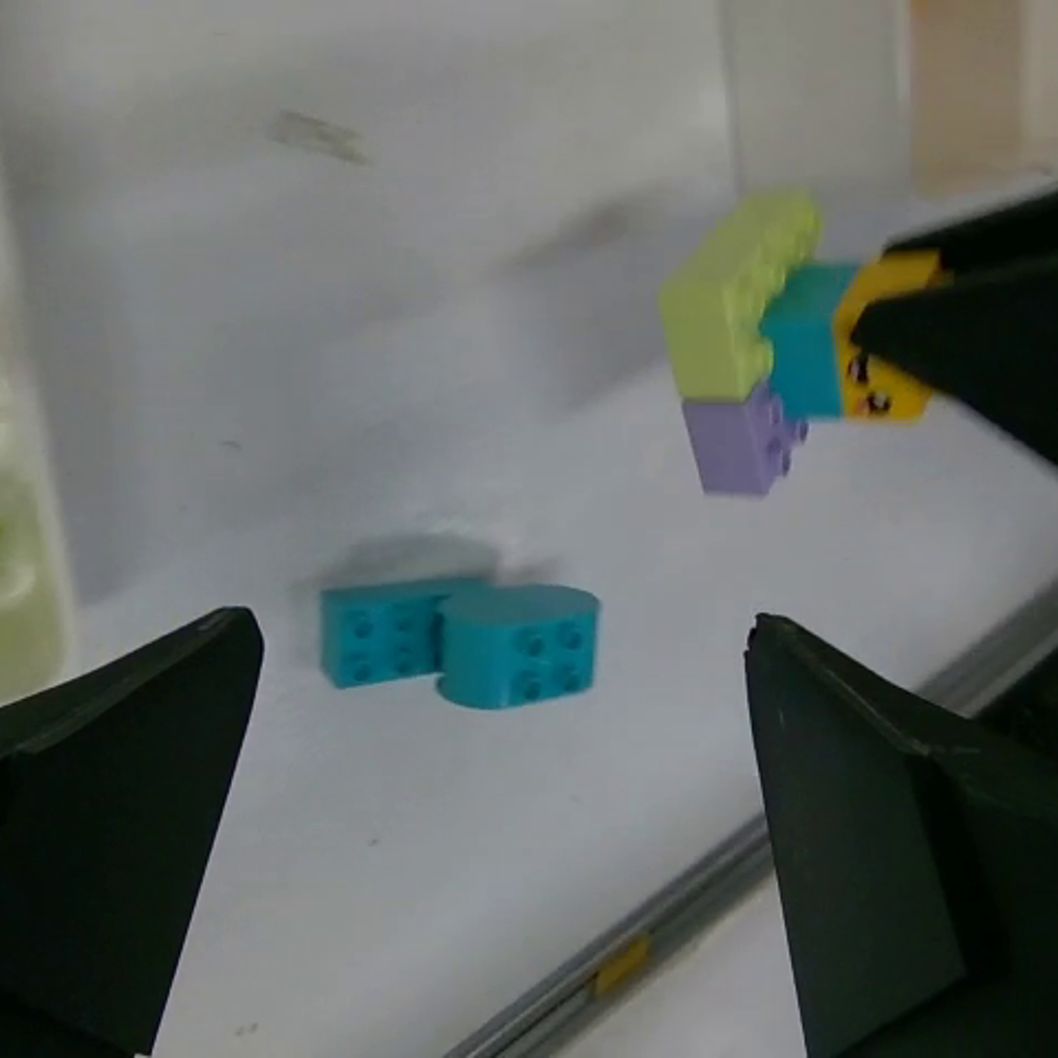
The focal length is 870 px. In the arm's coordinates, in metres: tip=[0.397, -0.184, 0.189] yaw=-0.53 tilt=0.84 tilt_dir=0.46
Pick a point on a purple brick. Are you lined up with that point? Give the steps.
Purple brick: at (746, 441)
Spot straight below the gripper: (242, 491)
Offset right in the picture: about 0.104 m
Offset up in the picture: about 0.025 m
Picture right, in the arm's axes = (cos(yaw), sin(yaw)) = (cos(-0.53), sin(-0.53)) = (0.863, -0.506)
Picture up, in the arm's axes = (-sin(yaw), cos(yaw)) = (0.506, 0.863)
Move = offset right * picture right + offset up * picture up = 0.104 * (0.863, -0.506) + 0.025 * (0.506, 0.863) = (0.102, -0.031) m
Goal = tip + move = (0.397, -0.184) + (0.102, -0.031) = (0.499, -0.215) m
Distance to move = sqrt(0.102^2 + (-0.031)^2) = 0.107 m
Lined up (within 0.02 m)? 0.107 >= 0.02, so no
